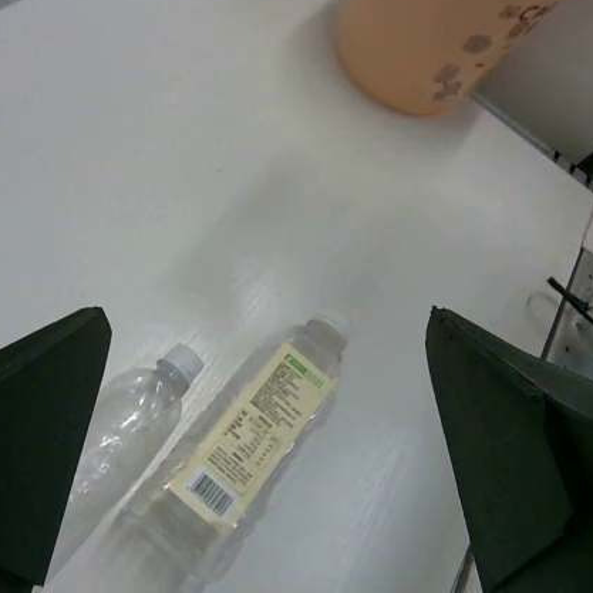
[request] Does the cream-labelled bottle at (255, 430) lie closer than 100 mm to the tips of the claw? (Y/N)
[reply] N
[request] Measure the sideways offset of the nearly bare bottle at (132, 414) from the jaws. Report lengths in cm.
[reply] 11.8 cm left.
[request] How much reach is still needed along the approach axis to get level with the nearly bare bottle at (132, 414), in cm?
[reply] Approx. 11.0 cm.
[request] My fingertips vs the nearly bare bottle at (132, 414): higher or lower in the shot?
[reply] Higher.
